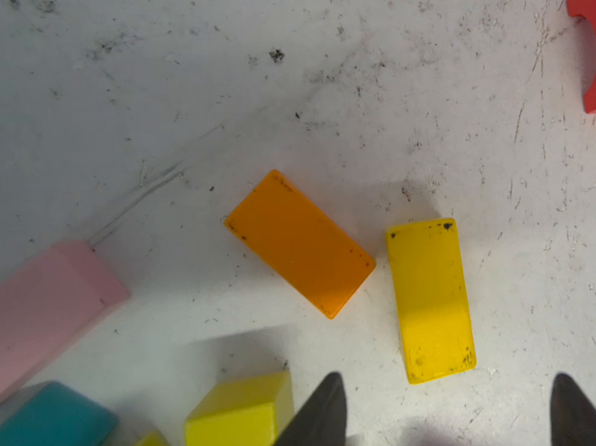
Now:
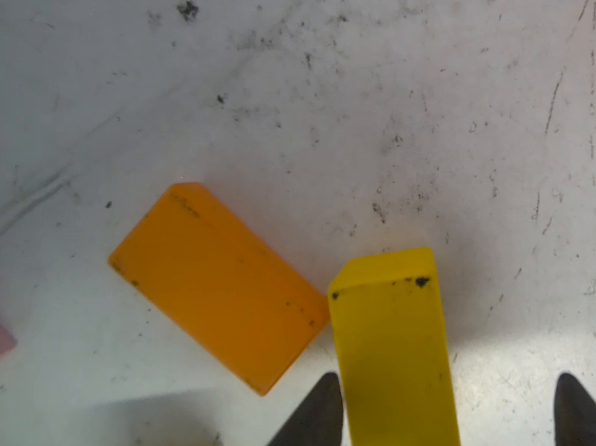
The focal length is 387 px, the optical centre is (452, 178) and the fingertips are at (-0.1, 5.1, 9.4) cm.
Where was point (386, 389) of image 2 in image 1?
[425, 297]
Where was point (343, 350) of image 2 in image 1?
[397, 272]
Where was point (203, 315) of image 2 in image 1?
[292, 260]
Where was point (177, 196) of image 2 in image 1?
[276, 177]
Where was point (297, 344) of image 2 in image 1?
[357, 279]
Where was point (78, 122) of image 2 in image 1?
[192, 129]
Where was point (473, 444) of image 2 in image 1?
[477, 349]
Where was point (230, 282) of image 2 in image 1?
[312, 236]
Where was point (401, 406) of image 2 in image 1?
[435, 309]
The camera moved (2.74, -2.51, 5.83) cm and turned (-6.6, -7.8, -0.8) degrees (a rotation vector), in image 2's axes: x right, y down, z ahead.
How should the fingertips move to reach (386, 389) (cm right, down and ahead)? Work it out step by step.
In image 1: (425, 297)
Lens distortion: small
With the camera's turn undone = (425, 297) rotated by (6.6, 7.8, 0.8) degrees = (477, 250)
Disparity in y = 250 − 389 = -139 px
Pixels from centre = 250 − 178 = 72 px
Depth = (focal length × move down − pixels from centre × move ahead) / disparity = (387 × (-2.51) − 72 × 5.83) / (-139) = (-971.37 − 419.76) / (-139) = -1391.13 / (-139) = 10.0 cm
Right of the camera ≈ -1.7 cm
Down from the camera ≈ 5.1 cm
From the fingertips = (right, down, depth) − fingertips = (-1.7, 5.1, 10.0) − (-0.1, 5.1, 9.4) = (-1.6, 0.0, 0.6) cm
Would the fingertips close on that exact spot? maybe
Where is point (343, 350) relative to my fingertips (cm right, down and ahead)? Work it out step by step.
In image 1: (397, 272)
Lens distortion: small
With the camera's turn undone = (397, 272) rotated by (6.6, 7.8, 0.8) degrees = (450, 225)
Disparity in y = 225 − 350 = -125 px
Pixels from centre = 225 − 178 = 47 px
Depth = (focal length × move down − pixels from centre × move ahead) / disparity = (387 × (-2.51) − 47 × 5.83) / (-125) = (-971.37 − 274.01) / (-125) = -1245.38 / (-125) = 10.0 cm
Right of the camera ≈ -2.8 cm
Down from the camera ≈ 4.1 cm
From the fingertips = (right, down, depth) − fingertips = (-2.8, 4.1, 10.0) − (-0.1, 5.1, 9.4) = (-2.7, -1.0, 0.6) cm
Would the fingertips close on that exact spot? maybe
